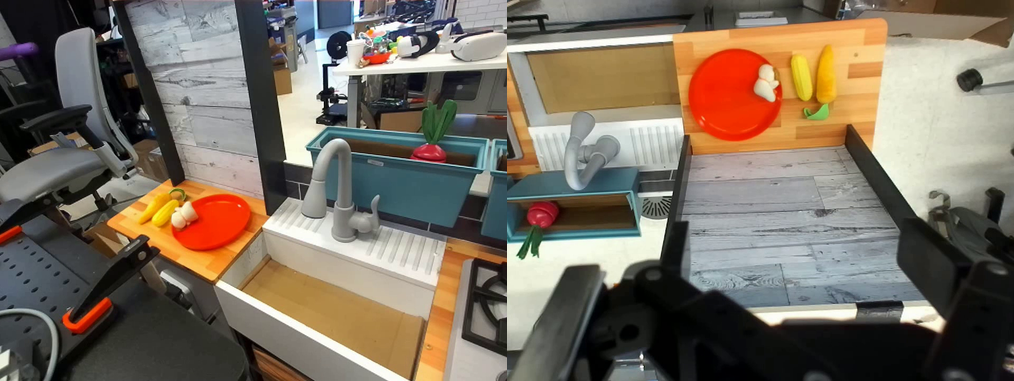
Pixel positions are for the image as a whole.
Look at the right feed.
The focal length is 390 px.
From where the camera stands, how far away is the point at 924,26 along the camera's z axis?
960 mm

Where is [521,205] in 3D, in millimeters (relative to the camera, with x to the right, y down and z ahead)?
(-488, 32, 755)

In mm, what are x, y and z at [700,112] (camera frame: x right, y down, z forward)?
(-116, -152, 749)

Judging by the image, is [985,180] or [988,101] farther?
[985,180]

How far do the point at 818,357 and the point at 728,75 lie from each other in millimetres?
694

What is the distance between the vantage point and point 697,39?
0.690 metres

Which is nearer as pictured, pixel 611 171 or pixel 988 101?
pixel 611 171

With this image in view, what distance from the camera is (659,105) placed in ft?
2.814

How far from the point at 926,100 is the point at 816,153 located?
2.411ft

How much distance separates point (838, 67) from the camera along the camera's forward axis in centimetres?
73.2

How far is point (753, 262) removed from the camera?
1.670ft

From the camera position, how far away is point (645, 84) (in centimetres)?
82.3

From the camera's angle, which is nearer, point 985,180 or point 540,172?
point 540,172

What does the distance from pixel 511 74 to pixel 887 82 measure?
3.512ft

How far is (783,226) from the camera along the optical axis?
1.906ft

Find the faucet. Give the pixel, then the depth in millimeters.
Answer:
(581, 128), 594 millimeters

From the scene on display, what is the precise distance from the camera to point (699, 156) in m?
0.795

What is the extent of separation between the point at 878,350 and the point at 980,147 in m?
1.542
